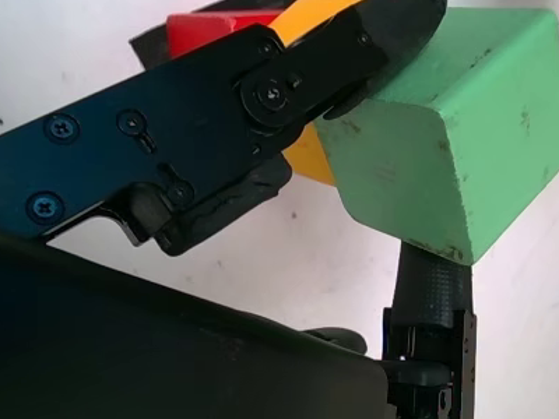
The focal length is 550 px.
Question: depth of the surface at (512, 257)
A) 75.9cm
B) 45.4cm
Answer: B

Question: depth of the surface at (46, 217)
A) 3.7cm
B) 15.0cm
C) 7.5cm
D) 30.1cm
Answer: C

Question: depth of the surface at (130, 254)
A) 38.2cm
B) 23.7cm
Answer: B

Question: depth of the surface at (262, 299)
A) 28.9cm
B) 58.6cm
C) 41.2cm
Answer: A

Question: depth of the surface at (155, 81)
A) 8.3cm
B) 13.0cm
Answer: A

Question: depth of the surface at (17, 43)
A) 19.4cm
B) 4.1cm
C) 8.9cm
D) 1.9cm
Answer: A

